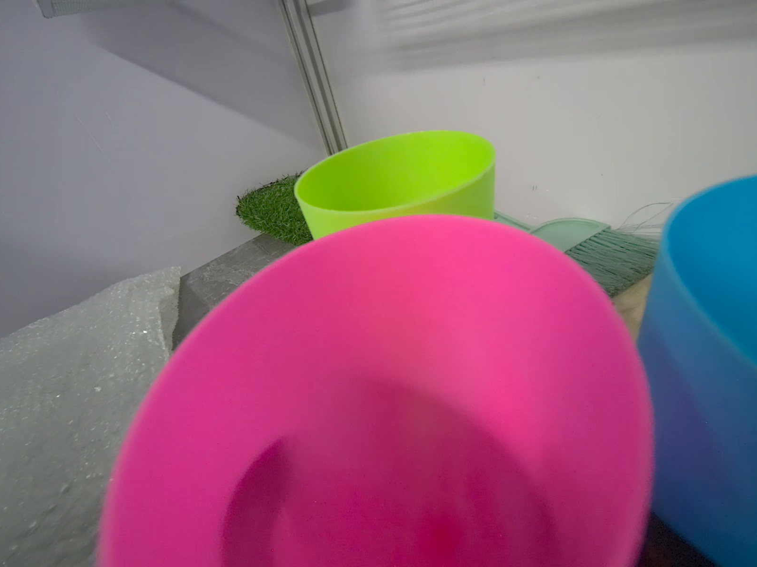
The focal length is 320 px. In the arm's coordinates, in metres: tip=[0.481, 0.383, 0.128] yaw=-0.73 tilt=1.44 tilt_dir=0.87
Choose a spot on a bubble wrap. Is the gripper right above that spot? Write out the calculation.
Bubble wrap: pixel (48, 394)
Spot straight below the gripper: (447, 553)
Offset right in the picture ~ -0.367 m
Offset up in the picture ~ 0.134 m
Picture right, in the arm's axes = (cos(yaw), sin(yaw)) = (cos(-0.73), sin(-0.73)) = (0.745, -0.667)
Picture up, in the arm's axes = (-sin(yaw), cos(yaw)) = (0.667, 0.745)
Move = offset right * picture right + offset up * picture up = -0.367 * (0.745, -0.667) + 0.134 * (0.667, 0.745) = (-0.184, 0.345) m
New position = tip + move = (0.481, 0.383) + (-0.184, 0.345) = (0.297, 0.728) m
Length of the move = sqrt((-0.184)**2 + 0.345**2) = 0.391 m
Lined up (within 0.02 m)? 0.391 >= 0.02, so no
